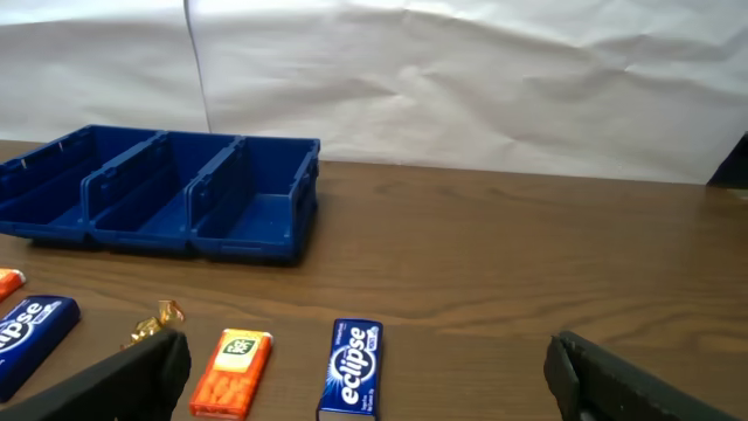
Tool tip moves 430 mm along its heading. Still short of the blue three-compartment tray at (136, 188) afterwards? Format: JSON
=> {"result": false}
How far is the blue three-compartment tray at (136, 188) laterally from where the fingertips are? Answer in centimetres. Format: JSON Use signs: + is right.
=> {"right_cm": -26.6}
